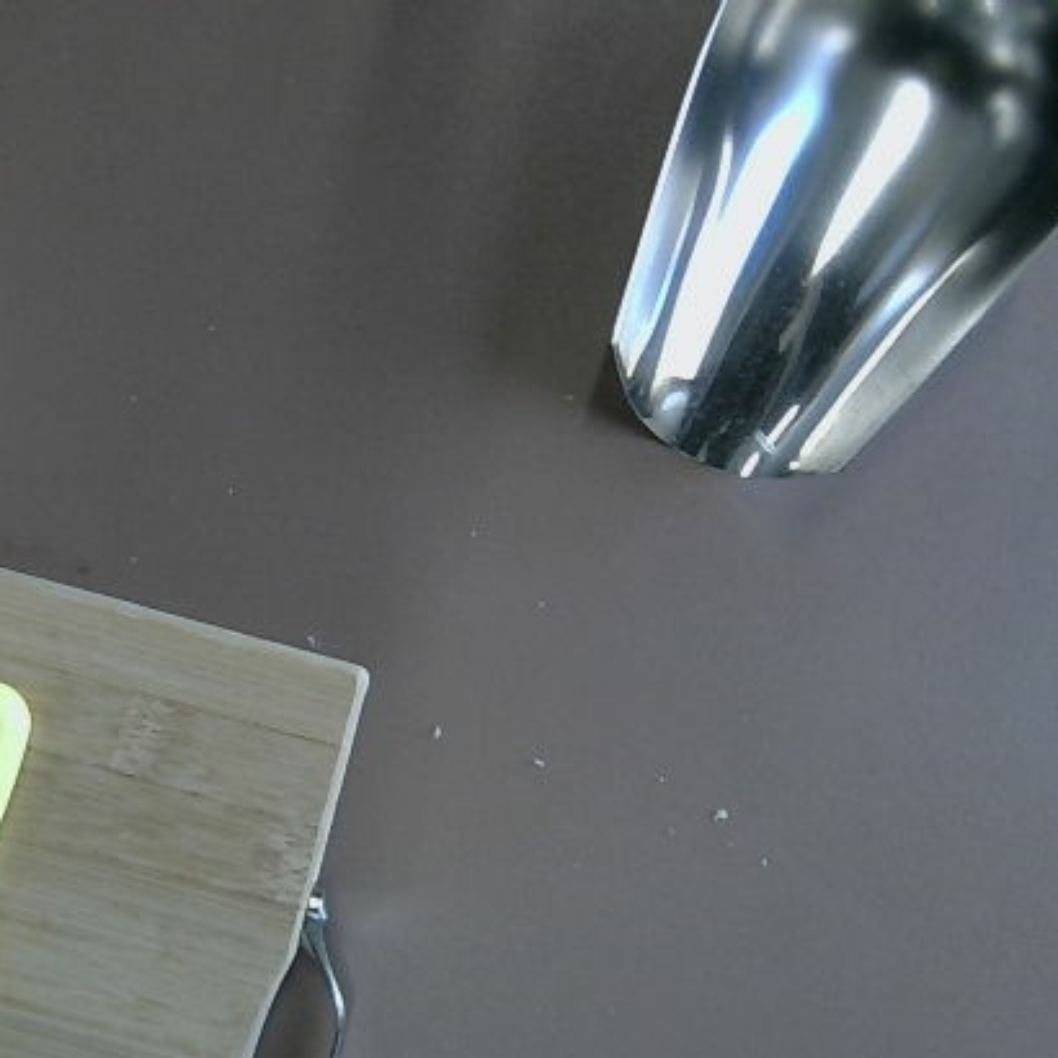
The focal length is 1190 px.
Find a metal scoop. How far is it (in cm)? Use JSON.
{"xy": [873, 156], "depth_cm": 29.7}
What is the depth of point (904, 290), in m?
0.30
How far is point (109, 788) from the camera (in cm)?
31.6
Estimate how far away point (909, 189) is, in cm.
29.6
